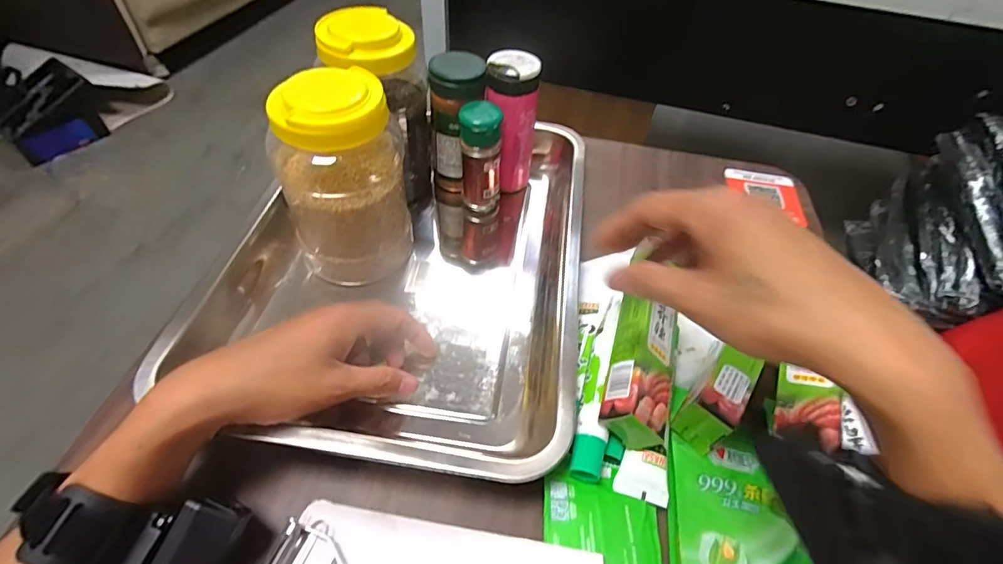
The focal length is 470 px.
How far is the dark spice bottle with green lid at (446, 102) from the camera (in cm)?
47.7
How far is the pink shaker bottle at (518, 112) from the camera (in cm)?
47.7
